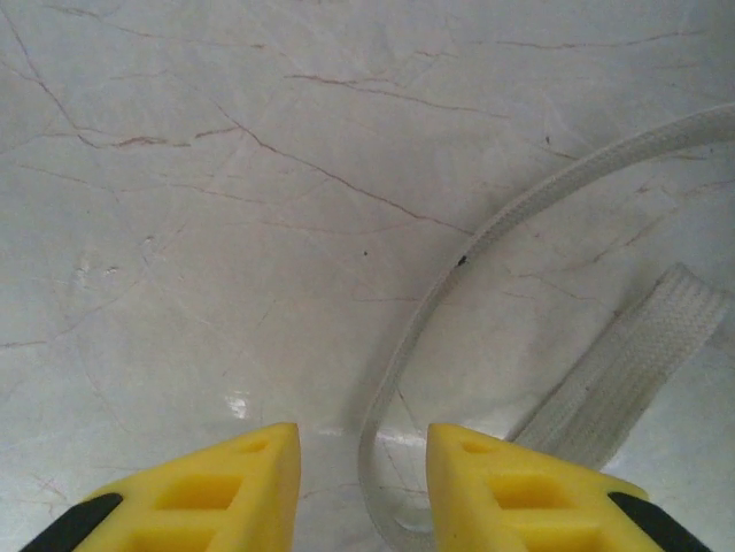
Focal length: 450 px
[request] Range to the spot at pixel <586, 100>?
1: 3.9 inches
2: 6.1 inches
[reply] 1
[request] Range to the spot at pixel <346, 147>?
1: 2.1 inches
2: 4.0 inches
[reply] 2
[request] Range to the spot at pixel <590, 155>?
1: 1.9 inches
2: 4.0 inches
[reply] 2
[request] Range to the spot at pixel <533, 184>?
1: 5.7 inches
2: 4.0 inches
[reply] 2
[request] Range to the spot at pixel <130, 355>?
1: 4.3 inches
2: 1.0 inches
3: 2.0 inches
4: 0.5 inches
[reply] 1
